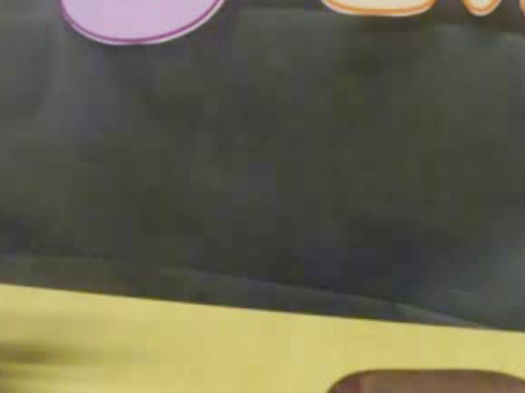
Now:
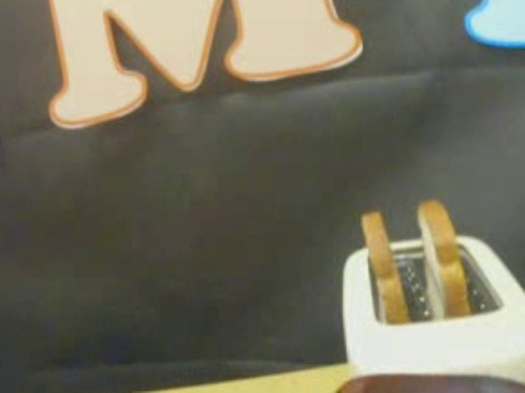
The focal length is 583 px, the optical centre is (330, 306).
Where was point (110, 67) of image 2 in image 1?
out of view
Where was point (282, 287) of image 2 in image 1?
[487, 242]
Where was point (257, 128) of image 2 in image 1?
out of view
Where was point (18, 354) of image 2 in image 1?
[160, 249]
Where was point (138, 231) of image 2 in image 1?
[366, 145]
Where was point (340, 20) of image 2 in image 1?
out of view
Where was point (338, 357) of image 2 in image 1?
[519, 332]
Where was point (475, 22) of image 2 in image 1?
out of view
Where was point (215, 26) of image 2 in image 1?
out of view
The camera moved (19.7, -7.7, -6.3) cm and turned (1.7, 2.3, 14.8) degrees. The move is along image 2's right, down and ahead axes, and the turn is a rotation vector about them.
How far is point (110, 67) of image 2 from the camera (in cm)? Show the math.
Match in image 1: out of view, so can't triangulate
Estimated depth ≈ 56.5 cm
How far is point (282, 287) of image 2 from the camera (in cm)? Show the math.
Match in image 1: (487, 242)
Lens distortion: too large to triangulate
Estimated depth ≈ 71.9 cm
